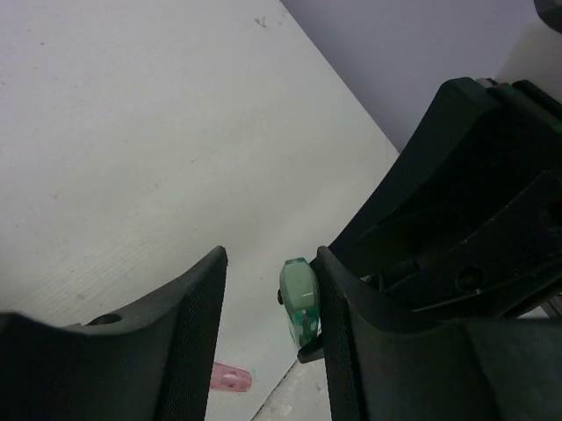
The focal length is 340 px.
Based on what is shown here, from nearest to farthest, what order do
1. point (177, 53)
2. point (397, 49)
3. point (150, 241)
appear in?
point (150, 241) → point (177, 53) → point (397, 49)

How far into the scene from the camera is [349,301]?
3.65 inches

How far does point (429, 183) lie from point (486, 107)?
3.3 cm

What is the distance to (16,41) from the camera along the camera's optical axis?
1.254 ft

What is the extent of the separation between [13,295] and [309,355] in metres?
0.292

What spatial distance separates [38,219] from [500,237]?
38.0 cm

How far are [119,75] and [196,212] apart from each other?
0.669ft

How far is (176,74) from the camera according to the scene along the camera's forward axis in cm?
48.2

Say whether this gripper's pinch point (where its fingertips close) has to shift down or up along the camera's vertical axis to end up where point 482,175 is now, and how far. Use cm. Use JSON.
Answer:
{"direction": "up", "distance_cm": 3.9}

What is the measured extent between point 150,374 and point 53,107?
419 millimetres

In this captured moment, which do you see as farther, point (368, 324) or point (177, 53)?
point (177, 53)

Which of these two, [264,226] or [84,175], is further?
[264,226]

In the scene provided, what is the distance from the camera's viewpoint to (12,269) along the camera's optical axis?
304 mm

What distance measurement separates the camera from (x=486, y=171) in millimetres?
130

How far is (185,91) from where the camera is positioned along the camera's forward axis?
0.479m

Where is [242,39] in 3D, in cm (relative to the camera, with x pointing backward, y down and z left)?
(-58.3, -29.7, 7.5)

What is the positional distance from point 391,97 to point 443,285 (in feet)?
2.164

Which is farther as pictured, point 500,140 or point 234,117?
point 234,117

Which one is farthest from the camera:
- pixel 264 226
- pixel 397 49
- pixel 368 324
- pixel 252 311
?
pixel 397 49

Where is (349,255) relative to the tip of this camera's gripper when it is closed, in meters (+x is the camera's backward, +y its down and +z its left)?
(-0.007, -0.005, -0.037)

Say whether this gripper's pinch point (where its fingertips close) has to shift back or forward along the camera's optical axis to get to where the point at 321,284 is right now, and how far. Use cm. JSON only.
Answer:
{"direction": "back", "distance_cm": 4.1}

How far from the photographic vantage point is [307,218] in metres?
0.508

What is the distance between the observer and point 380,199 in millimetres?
145

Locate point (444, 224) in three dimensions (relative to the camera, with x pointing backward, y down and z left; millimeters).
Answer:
(-156, 5, -72)

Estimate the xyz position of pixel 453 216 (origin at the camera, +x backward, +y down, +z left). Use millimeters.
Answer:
(-151, 1, -74)

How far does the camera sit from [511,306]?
0.128 meters

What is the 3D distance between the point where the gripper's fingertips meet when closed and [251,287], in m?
0.281
